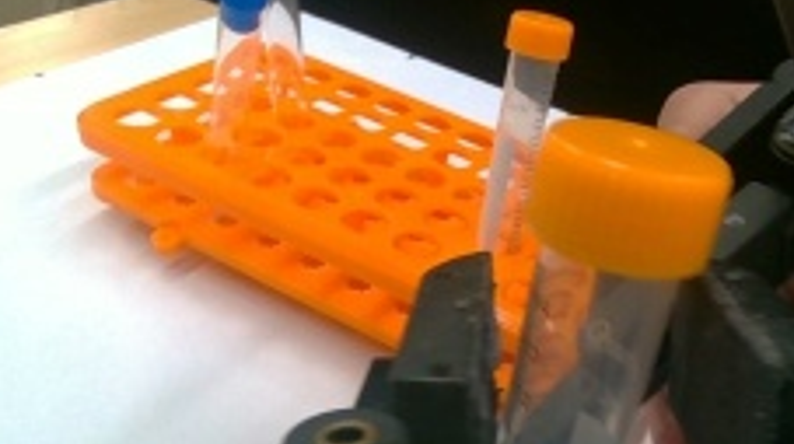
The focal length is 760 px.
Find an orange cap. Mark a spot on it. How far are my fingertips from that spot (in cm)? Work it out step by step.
Where the fingertips would meet: at (574, 320), depth ≈ 11.2 cm
Orange cap: at (627, 197), depth ≈ 8.0 cm
Forward = object depth − fingertip depth = 8.0 − 11.2 = -3.2 cm
Right of the fingertips ≈ 0.3 cm
Down from the fingertips ≈ -1.4 cm
Distance = √(forward² + right² + down²) = √((-3.2)² + 0.3² + (-1.4)²) = 3.5 cm
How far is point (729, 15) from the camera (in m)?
0.953
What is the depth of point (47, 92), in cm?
40.3
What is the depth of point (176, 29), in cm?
53.8
